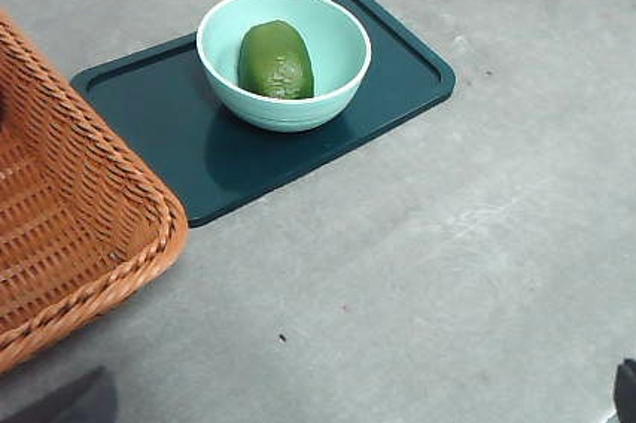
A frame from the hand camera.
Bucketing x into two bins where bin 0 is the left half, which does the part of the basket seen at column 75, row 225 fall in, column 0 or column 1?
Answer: Column 0
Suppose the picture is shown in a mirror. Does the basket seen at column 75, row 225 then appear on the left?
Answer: No
